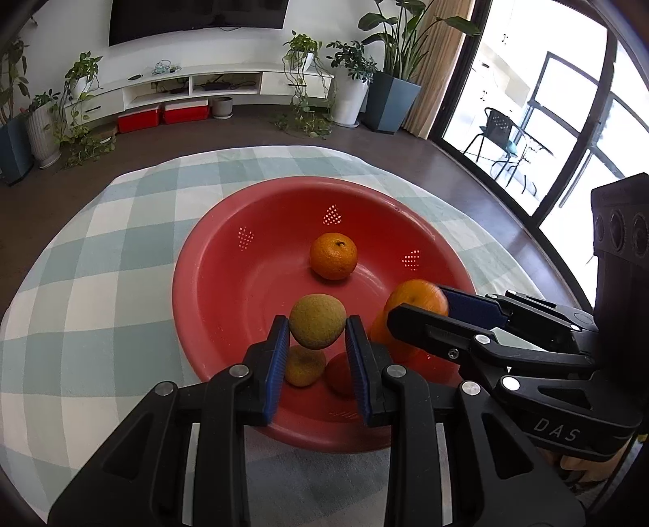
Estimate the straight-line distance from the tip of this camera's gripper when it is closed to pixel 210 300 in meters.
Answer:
0.061

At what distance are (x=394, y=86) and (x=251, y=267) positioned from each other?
2.091 meters

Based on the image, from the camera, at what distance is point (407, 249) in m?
0.202

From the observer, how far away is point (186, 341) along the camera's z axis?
0.097 meters

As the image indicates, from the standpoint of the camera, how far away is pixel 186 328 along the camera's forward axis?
101mm

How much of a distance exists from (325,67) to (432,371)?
2155mm

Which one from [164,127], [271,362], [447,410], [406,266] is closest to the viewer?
[447,410]

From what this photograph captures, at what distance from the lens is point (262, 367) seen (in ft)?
0.269

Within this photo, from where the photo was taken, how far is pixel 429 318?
105mm

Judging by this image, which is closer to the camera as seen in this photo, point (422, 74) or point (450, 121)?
point (422, 74)

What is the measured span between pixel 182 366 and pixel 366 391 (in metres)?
0.124

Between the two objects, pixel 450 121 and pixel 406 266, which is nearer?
pixel 406 266

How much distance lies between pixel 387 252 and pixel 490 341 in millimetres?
139

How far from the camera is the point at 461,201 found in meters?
1.503

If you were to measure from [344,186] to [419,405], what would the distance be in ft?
0.589

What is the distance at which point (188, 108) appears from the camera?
140.5cm

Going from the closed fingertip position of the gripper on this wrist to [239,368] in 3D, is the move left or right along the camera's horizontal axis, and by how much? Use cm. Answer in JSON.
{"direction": "left", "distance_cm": 2.6}

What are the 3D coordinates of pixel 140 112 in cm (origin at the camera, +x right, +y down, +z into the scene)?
(-128.0, -107.1, 123.7)

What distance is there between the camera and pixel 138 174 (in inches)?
10.41

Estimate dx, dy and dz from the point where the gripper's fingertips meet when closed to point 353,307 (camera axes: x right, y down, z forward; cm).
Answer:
(3.0, 0.3, 6.5)

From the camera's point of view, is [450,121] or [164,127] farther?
[450,121]

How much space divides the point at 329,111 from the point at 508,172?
1.987 m

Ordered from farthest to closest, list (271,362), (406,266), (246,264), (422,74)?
(422,74)
(406,266)
(246,264)
(271,362)

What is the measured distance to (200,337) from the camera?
10.2 cm

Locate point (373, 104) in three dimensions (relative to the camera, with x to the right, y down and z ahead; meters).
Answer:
(0.495, -1.347, 1.833)

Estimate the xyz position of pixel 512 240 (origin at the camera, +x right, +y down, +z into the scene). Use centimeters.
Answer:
(137.8, -13.7, 136.4)

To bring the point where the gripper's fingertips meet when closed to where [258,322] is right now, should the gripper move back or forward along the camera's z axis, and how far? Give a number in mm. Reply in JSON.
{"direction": "forward", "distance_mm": 39}
